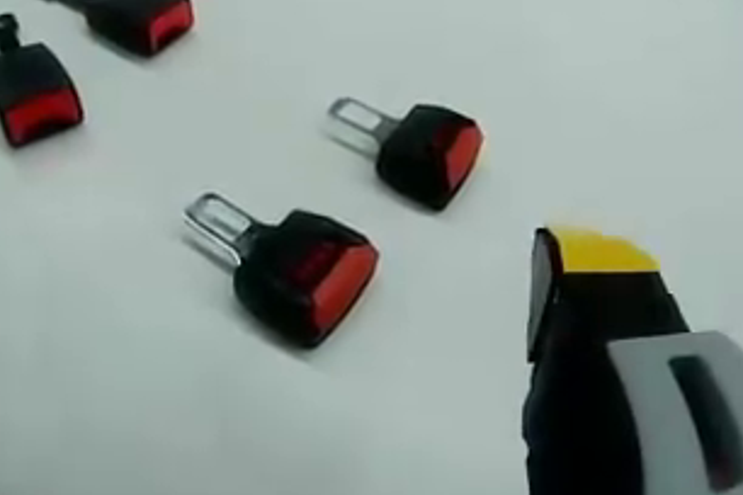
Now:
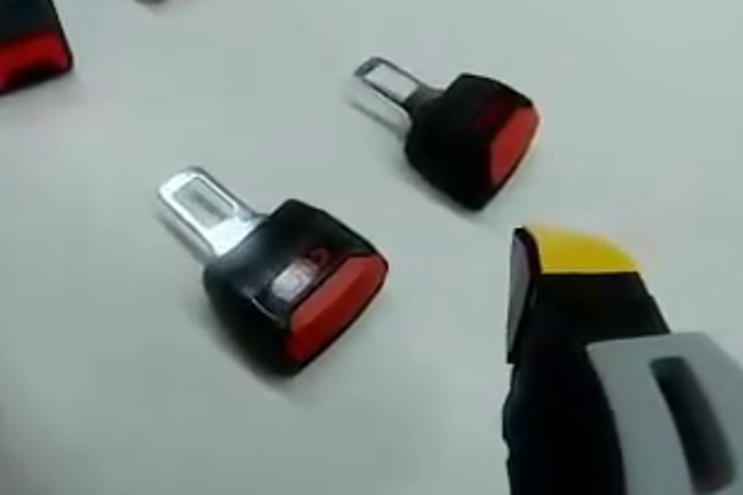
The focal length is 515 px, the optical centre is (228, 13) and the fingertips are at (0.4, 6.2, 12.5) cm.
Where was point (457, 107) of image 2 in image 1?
[417, 132]
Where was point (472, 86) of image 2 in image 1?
[426, 114]
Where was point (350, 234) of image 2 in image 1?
[350, 232]
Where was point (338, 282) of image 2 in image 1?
[343, 270]
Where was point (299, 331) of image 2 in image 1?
[320, 309]
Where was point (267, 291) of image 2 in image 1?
[291, 281]
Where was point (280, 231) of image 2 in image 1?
[293, 235]
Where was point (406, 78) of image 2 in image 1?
[372, 113]
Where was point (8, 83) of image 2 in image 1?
[26, 136]
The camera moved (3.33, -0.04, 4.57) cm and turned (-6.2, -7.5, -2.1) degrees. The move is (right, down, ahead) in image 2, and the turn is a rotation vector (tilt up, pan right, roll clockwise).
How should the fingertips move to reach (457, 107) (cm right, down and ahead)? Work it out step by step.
In image 1: (417, 132)
Lens distortion: too large to triangulate
Estimated depth ≈ 19.9 cm
Right of the camera ≈ 9.7 cm
Down from the camera ≈ 4.0 cm
From the fingertips = (right, down, depth) - fingertips = (9.7, 4.0, 19.9) - (0.4, 6.2, 12.5) = (9.3, -2.2, 7.4) cm
Between the fingers? no
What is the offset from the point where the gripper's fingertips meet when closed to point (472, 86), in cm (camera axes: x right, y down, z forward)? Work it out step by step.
In image 1: (426, 114)
Lens distortion: too large to triangulate
Estimated depth ≈ 20.6 cm
Right of the camera ≈ 10.7 cm
Down from the camera ≈ 3.2 cm
From the fingertips = (right, down, depth) - fingertips = (10.7, 3.2, 20.6) - (0.4, 6.2, 12.5) = (10.3, -3.0, 8.1) cm
Between the fingers? no
